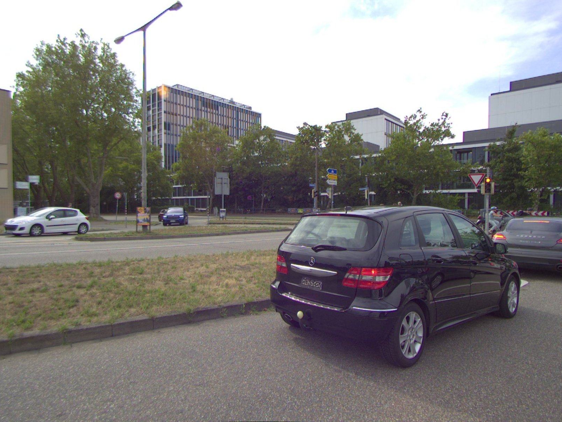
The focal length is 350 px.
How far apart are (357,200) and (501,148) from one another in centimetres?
1790

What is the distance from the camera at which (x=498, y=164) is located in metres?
39.6

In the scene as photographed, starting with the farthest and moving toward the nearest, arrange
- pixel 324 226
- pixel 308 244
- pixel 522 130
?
pixel 522 130 → pixel 324 226 → pixel 308 244

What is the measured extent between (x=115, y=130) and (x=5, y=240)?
31532 millimetres

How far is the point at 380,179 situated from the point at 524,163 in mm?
14668

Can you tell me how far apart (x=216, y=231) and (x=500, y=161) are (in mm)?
37478

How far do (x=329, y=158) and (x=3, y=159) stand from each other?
39.9m

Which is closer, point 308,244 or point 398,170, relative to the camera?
point 308,244

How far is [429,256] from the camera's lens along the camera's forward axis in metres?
3.77

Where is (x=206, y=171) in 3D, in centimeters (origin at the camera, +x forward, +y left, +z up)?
(6335, 1383, 705)

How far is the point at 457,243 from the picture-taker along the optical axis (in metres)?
4.41

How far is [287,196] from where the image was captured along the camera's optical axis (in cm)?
5368

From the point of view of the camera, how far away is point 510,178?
38.3 meters

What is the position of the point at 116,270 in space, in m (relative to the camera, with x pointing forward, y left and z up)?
(6.17, 3.01, -1.04)

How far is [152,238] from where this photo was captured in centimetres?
1424

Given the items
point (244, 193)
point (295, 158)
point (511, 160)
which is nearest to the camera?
point (511, 160)

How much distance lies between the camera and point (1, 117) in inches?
1540

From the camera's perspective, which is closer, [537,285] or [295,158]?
[537,285]

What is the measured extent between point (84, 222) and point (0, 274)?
15250mm

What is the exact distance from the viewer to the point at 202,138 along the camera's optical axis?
214 ft

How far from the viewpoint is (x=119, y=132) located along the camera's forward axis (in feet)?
144

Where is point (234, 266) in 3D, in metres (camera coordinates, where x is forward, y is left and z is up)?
(7.36, 1.01, -1.14)

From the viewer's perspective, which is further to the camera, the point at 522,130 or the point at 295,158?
the point at 295,158
